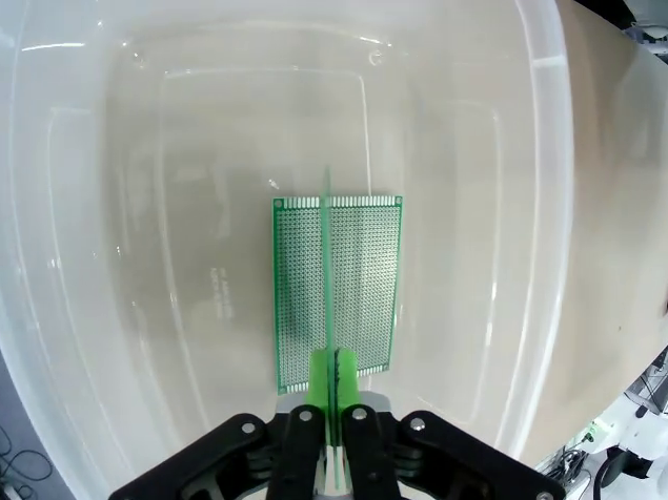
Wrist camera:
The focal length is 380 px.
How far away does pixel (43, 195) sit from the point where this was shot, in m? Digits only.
0.148

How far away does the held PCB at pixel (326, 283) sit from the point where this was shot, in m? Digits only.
0.211

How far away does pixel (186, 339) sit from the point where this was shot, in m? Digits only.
0.193

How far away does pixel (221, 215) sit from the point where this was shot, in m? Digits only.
0.187

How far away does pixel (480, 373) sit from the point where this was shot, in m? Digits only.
0.302

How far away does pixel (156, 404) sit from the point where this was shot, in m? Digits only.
0.192

